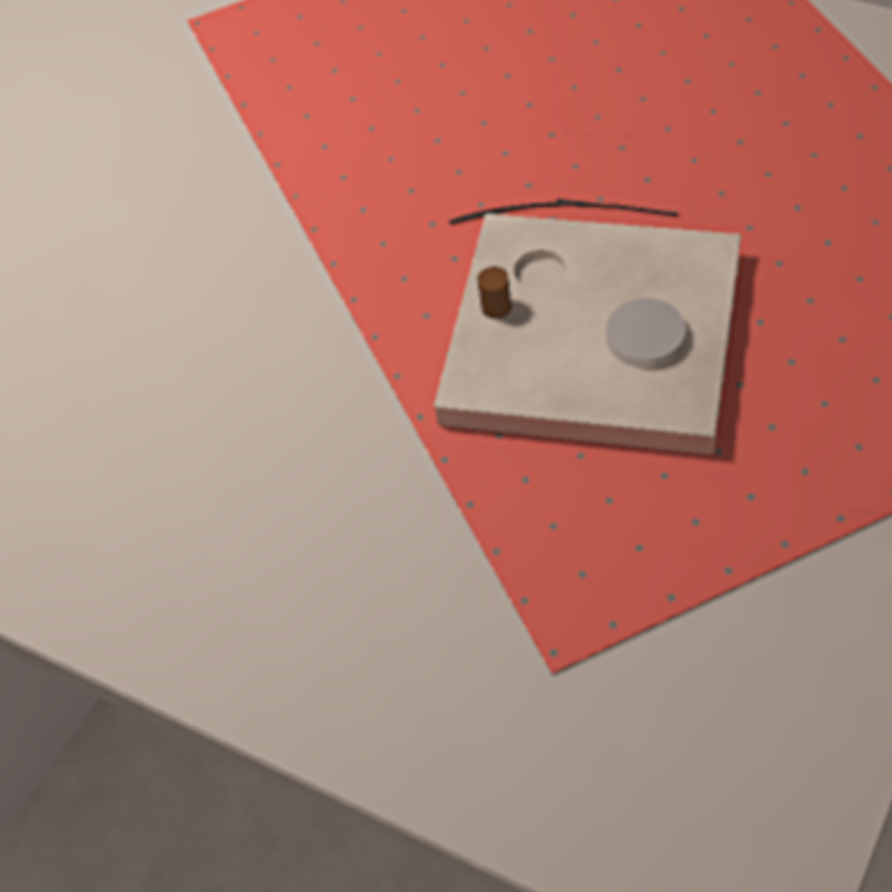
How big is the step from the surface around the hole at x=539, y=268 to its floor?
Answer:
About 0.008 m
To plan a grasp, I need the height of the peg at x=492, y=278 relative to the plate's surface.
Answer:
About 0.029 m
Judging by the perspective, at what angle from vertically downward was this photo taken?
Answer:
About 36°
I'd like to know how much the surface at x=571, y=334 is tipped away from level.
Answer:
About 0°
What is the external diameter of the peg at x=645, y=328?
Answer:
About 0.050 m
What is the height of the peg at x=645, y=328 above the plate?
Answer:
About 0.009 m
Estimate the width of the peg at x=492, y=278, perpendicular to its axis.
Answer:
About 0.021 m
